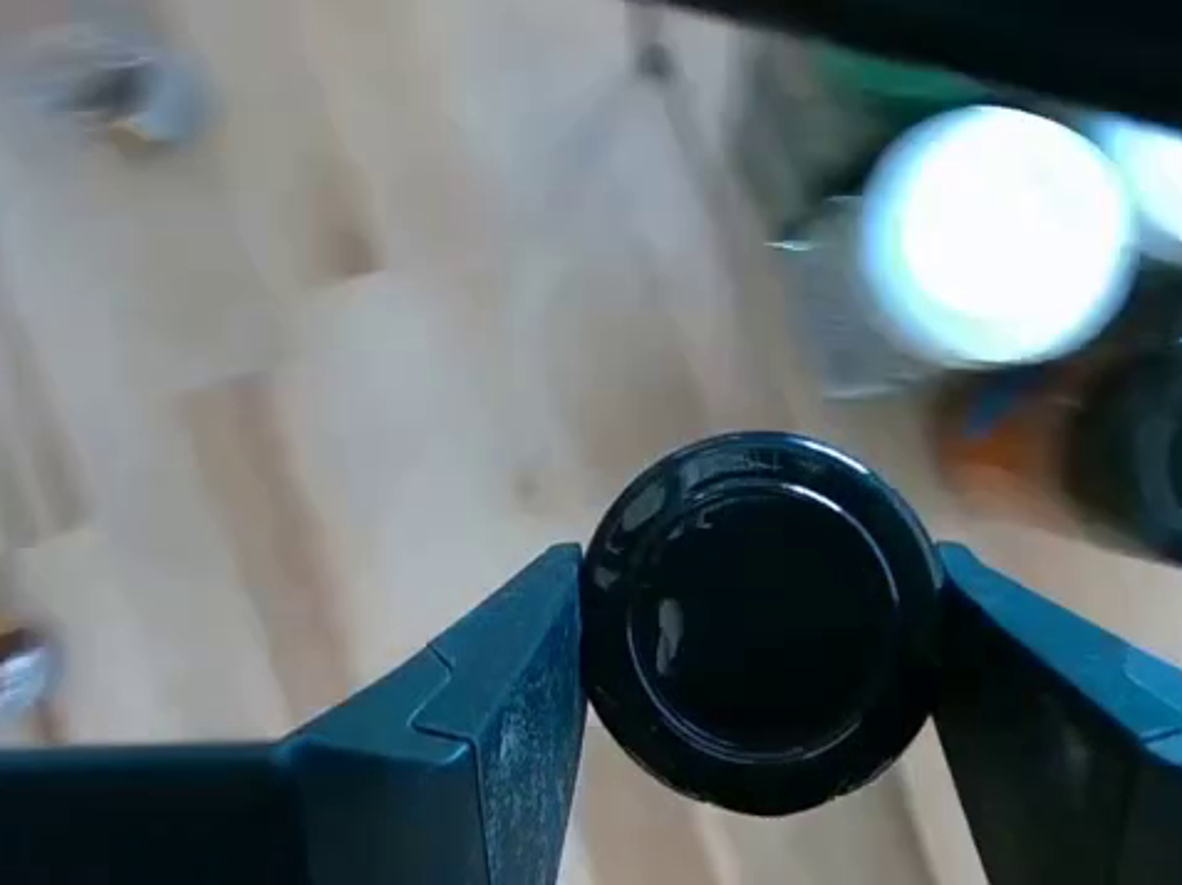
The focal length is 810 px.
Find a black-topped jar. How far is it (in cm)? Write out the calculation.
Position in the image: (757, 611)
Opposite edges: (741, 814), (777, 432)
Span in the image = √((777 - 741)² + (814 - 432)²) = 384 px
Actual span ≈ 4.5 cm
Distance from the camera = focal length · actual span / span in the image = 810 · 4.5 / 384 = 9.5 cm
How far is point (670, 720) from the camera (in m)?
0.09
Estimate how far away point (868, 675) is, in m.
0.09
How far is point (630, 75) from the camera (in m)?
0.29
